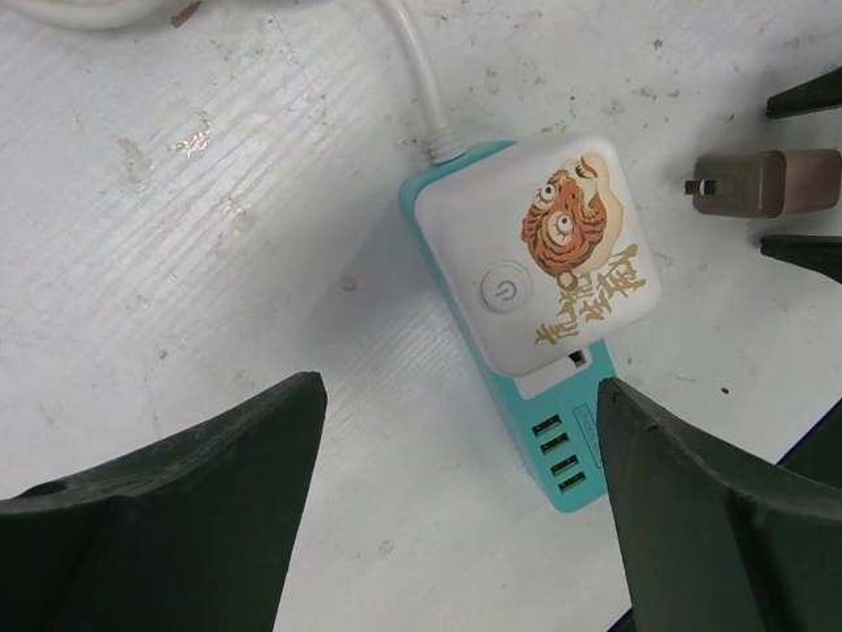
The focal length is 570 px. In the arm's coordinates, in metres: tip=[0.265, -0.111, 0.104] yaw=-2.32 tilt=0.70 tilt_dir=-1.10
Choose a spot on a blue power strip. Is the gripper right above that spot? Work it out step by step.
Blue power strip: at (549, 415)
Spot straight below the gripper: (405, 309)
Error right in the picture: about 0.054 m
Error up in the picture: about -0.042 m
Picture right, in the arm's axes = (cos(yaw), sin(yaw)) = (cos(-2.32), sin(-2.32)) = (-0.681, -0.732)
Picture up, in the arm's axes = (-sin(yaw), cos(yaw)) = (0.732, -0.681)
Move = error right * picture right + error up * picture up = 0.054 * (-0.681, -0.732) + (-0.042) * (0.732, -0.681) = (-0.068, -0.011) m
Goal = tip + move = (0.265, -0.111) + (-0.068, -0.011) = (0.197, -0.122) m
Length of the move = sqrt((-0.068)^2 + (-0.011)^2) = 0.069 m
Lined up (within 0.02 m)? 0.069 >= 0.02, so no
